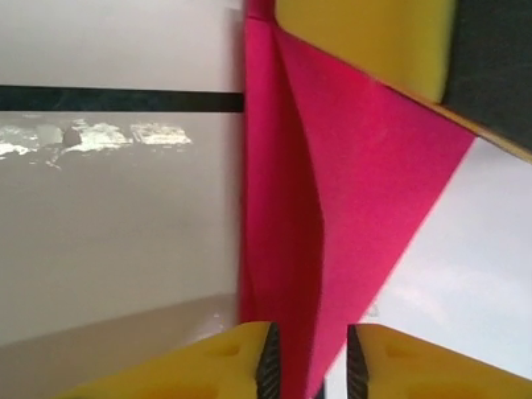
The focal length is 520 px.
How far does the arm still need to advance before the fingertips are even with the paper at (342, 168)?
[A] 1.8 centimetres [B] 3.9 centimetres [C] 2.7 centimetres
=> B
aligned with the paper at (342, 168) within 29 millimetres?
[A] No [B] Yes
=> B
